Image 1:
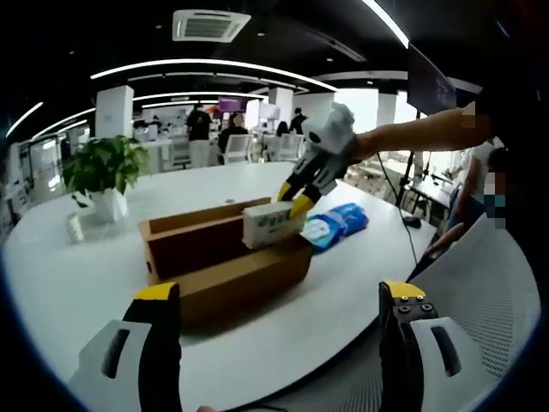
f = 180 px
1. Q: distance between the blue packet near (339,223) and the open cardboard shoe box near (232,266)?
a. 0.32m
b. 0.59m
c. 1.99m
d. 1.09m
a
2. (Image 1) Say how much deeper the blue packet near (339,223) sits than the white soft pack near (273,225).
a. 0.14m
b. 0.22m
b
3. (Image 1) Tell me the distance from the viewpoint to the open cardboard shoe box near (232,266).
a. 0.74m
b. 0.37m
b
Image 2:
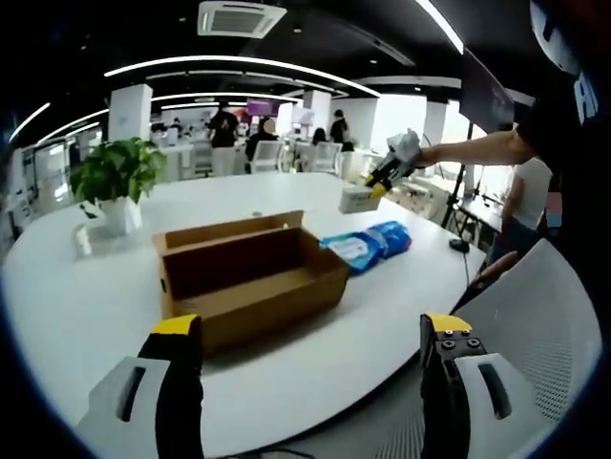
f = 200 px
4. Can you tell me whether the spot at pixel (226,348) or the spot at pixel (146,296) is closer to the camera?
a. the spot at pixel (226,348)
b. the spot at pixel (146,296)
a
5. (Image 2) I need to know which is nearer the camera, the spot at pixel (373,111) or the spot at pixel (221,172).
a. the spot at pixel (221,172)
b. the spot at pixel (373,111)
a
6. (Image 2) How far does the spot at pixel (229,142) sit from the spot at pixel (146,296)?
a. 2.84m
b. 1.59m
a
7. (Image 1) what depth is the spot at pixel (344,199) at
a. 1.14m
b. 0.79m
b
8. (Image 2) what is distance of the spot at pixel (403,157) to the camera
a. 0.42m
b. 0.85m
a
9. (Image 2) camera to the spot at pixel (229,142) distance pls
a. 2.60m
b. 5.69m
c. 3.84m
a
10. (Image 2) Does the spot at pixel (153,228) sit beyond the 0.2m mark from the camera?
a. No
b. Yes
b
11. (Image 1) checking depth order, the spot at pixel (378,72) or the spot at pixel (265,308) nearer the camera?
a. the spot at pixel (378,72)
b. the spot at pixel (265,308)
b
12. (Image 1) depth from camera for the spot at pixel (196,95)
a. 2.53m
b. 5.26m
b
